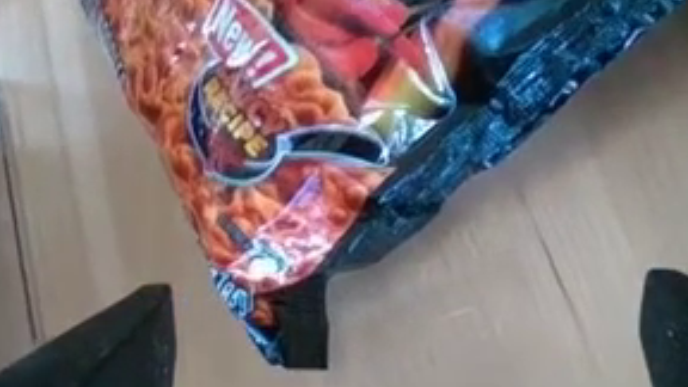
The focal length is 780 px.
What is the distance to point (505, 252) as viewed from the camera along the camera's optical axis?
14.0 cm

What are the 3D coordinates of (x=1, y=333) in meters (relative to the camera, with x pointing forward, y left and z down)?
(0.211, 0.095, 0.039)

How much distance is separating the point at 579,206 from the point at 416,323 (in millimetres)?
37

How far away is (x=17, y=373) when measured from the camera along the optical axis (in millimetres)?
76

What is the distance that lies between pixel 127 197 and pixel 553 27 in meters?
0.120

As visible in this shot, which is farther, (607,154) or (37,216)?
(37,216)

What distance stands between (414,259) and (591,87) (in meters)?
0.045

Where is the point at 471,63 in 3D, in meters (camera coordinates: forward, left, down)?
(0.121, -0.020, -0.020)

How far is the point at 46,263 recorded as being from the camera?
20.7 centimetres

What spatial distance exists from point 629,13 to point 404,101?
0.037 metres

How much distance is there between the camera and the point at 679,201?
126 millimetres

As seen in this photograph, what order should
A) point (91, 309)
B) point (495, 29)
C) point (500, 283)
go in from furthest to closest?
point (91, 309), point (500, 283), point (495, 29)

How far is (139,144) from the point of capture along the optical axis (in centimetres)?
19.9

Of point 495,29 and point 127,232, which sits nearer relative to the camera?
point 495,29

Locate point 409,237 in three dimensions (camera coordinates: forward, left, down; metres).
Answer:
(0.148, -0.012, 0.008)

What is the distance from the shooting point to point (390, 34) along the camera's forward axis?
0.401ft

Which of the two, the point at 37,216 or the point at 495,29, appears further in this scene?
the point at 37,216

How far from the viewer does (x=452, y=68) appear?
0.122 meters

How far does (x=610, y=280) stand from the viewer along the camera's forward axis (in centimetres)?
12.9

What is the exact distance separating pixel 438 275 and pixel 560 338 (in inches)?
1.00

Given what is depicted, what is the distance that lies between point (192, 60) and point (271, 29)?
0.071 feet

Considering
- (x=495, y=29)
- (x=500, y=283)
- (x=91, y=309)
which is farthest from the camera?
(x=91, y=309)

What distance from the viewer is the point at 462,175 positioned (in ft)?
0.453
